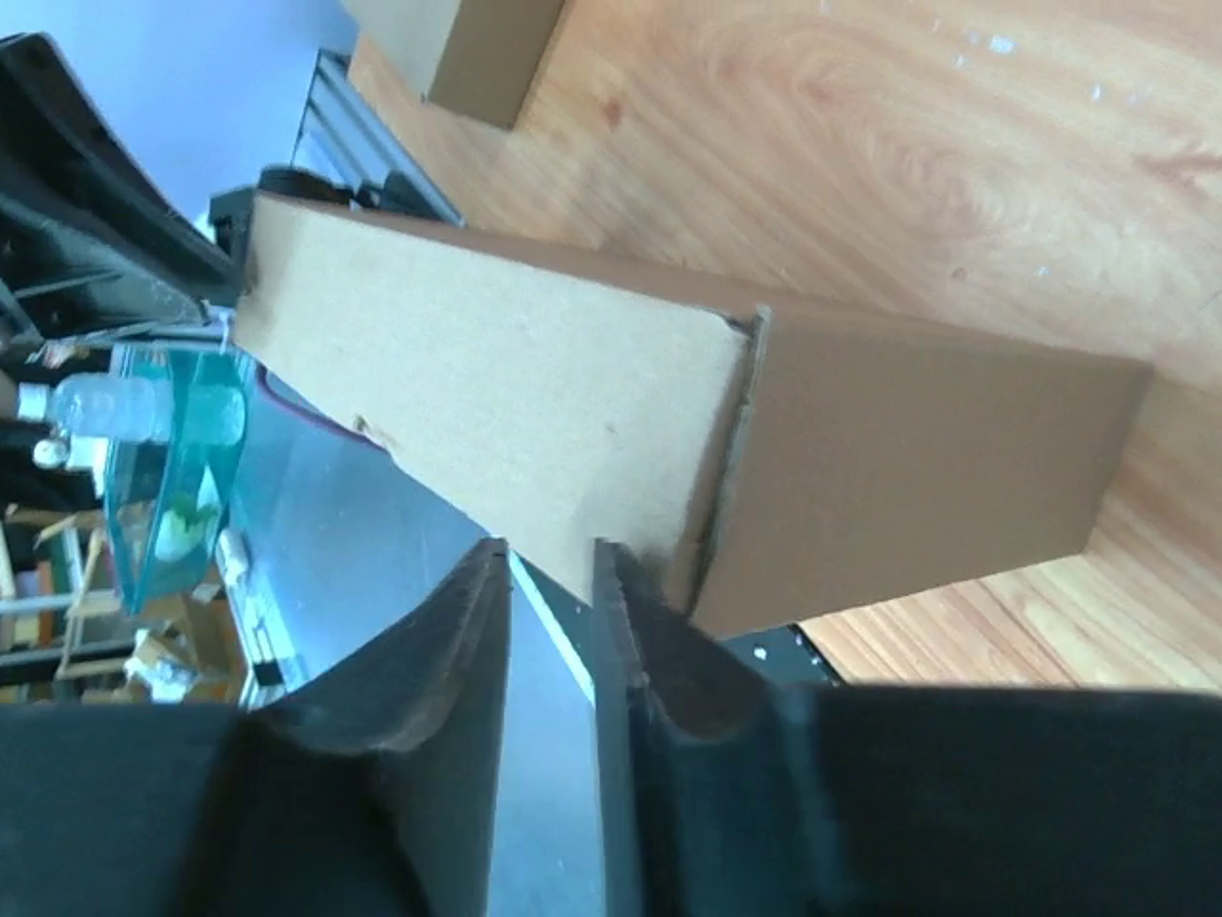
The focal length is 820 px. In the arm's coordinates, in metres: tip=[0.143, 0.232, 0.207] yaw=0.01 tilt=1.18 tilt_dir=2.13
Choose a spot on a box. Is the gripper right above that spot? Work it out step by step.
Box: pixel (835, 457)
Going straight down, the gripper lands at: (558, 550)
Gap right in the image: about 0.035 m
Gap up in the image: about 0.018 m
Image right, in the arm's axes = (cos(yaw), sin(yaw)) = (cos(0.01), sin(0.01)) = (1.000, 0.010)
Image up, in the arm's axes = (-sin(yaw), cos(yaw)) = (-0.010, 1.000)
Move = gap right * image right + gap up * image up = 0.035 * (1.000, 0.010) + 0.018 * (-0.010, 1.000) = (0.035, 0.018) m
Goal = tip + move = (0.143, 0.232) + (0.035, 0.018) = (0.178, 0.250) m
Length of the move = sqrt(0.035^2 + 0.018^2) = 0.039 m
Lined up (within 0.02 m)? 0.039 >= 0.02, so no
